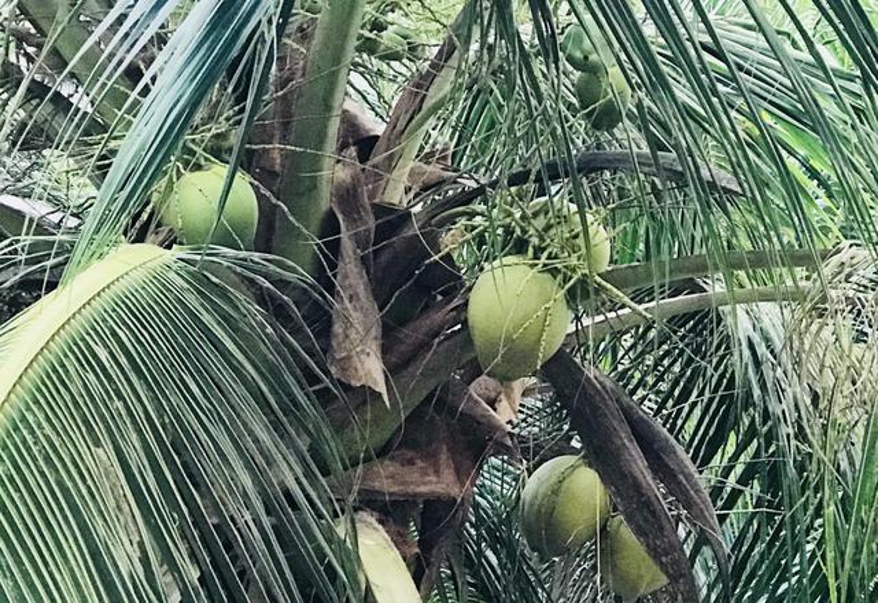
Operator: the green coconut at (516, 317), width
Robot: 0.19 meters
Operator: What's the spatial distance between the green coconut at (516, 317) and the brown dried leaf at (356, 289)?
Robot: 0.38 meters
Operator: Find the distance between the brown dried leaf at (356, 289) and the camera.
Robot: 3.85 meters
